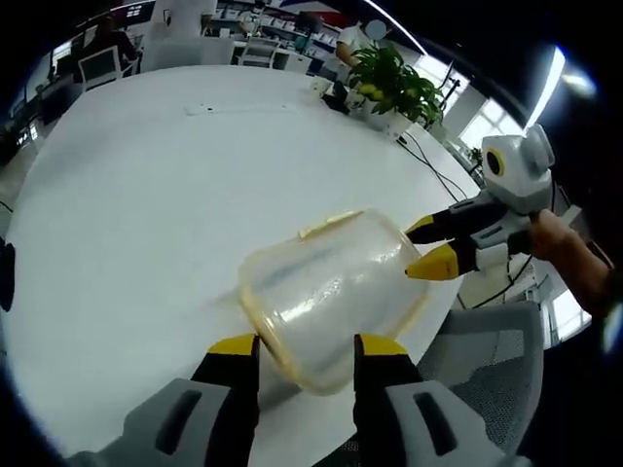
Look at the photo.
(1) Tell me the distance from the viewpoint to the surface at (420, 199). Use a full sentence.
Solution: The camera is separated from the surface at (420, 199) by 45.5cm.
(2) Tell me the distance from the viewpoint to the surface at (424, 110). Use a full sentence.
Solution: From where the picture was taken, the surface at (424, 110) is about 52.5cm away.
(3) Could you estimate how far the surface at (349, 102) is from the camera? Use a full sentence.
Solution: The distance from the camera to the surface at (349, 102) is 65.7cm.
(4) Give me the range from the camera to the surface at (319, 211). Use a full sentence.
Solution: The camera's distance to the surface at (319, 211) comes out to 28.6cm.
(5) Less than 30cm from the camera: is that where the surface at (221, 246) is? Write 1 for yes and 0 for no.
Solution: 1
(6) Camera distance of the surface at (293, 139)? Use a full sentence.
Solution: The camera depth at the surface at (293, 139) is 37.4cm.
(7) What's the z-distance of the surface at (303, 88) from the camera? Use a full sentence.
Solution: Relative to the camera, the surface at (303, 88) sits at a depth of 66.9cm.
